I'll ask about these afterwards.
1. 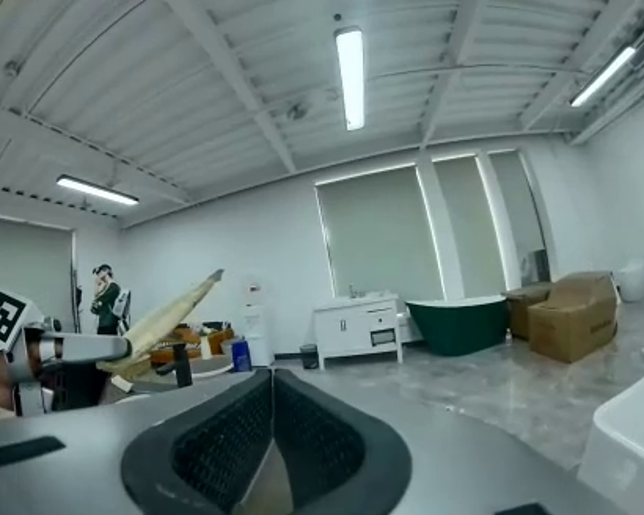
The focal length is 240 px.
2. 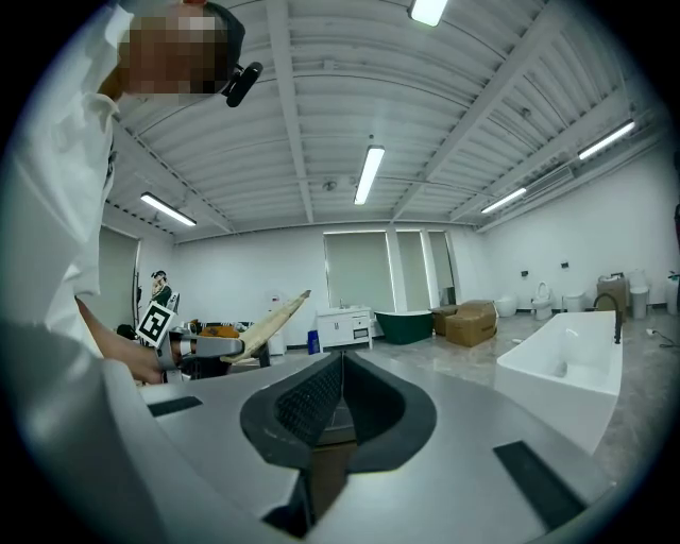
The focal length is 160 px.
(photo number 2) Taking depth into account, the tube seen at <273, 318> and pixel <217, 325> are 400 centimeters apart.
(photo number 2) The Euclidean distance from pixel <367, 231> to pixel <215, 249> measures 370 centimeters.
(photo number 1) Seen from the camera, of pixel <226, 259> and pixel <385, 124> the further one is pixel <226, 259>.
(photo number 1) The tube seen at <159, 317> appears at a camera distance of 25 centimeters.
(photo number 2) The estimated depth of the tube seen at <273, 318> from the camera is 27 centimeters.
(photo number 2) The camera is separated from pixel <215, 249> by 321 centimeters.
